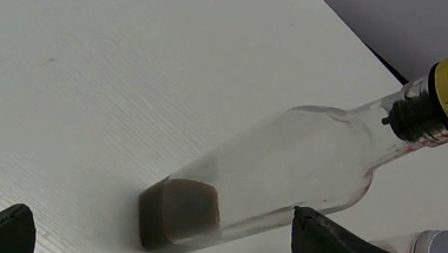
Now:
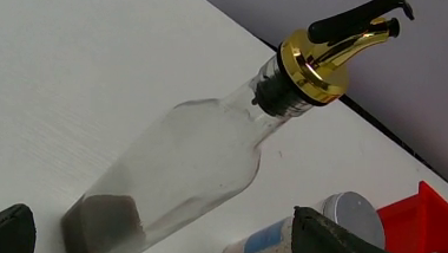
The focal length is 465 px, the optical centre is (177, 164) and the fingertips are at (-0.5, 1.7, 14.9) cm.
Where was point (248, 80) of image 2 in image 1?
[383, 97]
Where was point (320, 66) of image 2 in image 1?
out of view
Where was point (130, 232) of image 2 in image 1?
[209, 223]
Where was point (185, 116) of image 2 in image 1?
[300, 121]
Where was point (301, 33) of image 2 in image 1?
out of view
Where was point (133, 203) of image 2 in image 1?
[216, 195]
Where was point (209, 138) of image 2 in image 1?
[321, 150]
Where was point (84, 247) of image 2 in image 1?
[159, 227]
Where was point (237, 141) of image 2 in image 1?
[352, 159]
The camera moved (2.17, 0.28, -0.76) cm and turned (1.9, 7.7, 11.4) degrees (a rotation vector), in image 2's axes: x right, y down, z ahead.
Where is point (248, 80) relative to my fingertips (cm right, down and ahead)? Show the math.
In image 1: (383, 97)
Lens distortion: small
Without the rotation = (383, 97) rotated by (-1.9, -7.7, -11.4) degrees = (297, 84)
Shift in x = 297 − 248 = 49 px
Pixels from centre = 297 − 177 = 120 px
Depth = (focal length × move right − pixels from centre × move ahead) ÷ shift = (465 × 2.17 − 120 × (-0.76)) ÷ 49 = (1009.05 − (-91.2)) ÷ 49 = 1100.25 ÷ 49 = 22.5 cm
Right of the camera = (x − centre x) × depth ÷ focal length = (248 − 177) × 22.5 ÷ 465 = 3.4 cm
Down from the camera = (y − centre y) × depth ÷ focal length = (80 − 164) × 22.5 ÷ 465 = -4.1 cm
From the fingertips = (right, down, depth) − fingertips = (3.4, -4.1, 22.5) − (-0.5, 1.7, 14.9) = (3.9, -5.8, 7.6) cm
Between the fingers? no
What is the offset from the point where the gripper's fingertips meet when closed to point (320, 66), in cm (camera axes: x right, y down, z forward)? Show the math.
In image 1: out of view, so can't triangulate
Depth by eye ≈ 19.2 cm
Right of the camera = (x − centre x) × depth ÷ focal length = (320 − 177) × 19.2 ÷ 465 = 5.9 cm
Down from the camera = (y − centre y) × depth ÷ focal length = (66 − 164) × 19.2 ÷ 465 = -4.0 cm
From the fingertips = (right, down, depth) − fingertips = (5.9, -4.0, 19.2) − (-0.5, 1.7, 14.9) = (6.4, -5.7, 4.3) cm
Between the fingers? no
